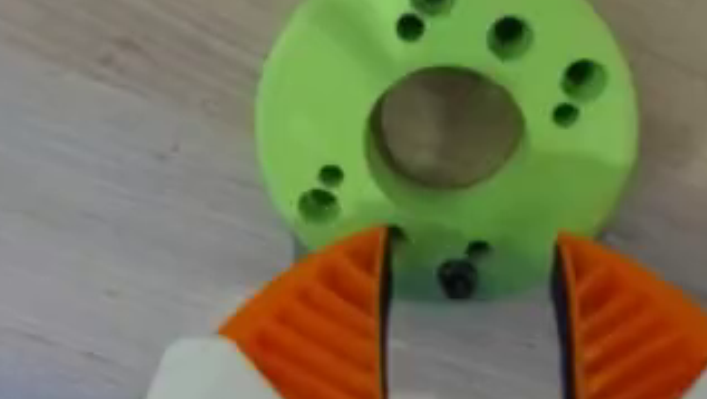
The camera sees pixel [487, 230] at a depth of 19.5 cm.
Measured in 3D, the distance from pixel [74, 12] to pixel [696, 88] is 14.7 cm.
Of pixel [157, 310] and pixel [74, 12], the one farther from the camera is pixel [157, 310].
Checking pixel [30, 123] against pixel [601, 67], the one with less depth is pixel [601, 67].
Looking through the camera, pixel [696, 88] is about 19.4 cm away.
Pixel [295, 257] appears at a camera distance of 22.1 cm.
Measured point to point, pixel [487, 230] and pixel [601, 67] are 4.6 cm apart.
